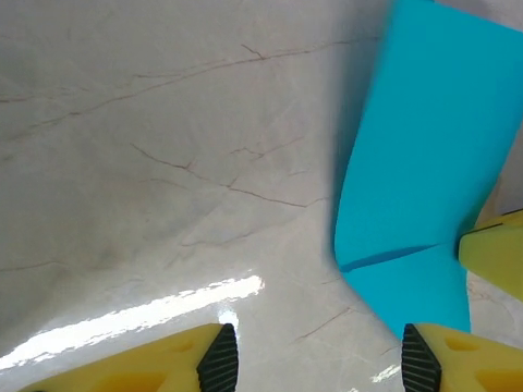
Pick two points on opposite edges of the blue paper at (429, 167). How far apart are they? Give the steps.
Real size ≈ 13.0 cm
Edges: (386, 322), (473, 16)
Size in pixels = √((473 − 386)² + (322 − 16)²) = 318 px
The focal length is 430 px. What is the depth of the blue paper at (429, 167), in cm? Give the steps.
Distance from the camera = focal length × real size ÷ size in pixels = 430 × 13.0 ÷ 318 = 17.6 cm
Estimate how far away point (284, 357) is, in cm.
15.3
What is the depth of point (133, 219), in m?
0.112
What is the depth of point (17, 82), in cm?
9.2
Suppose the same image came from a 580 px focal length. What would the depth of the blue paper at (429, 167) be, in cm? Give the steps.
Distance from the camera = focal length × real size ÷ size in pixels = 580 × 13.0 ÷ 318 = 23.7 cm
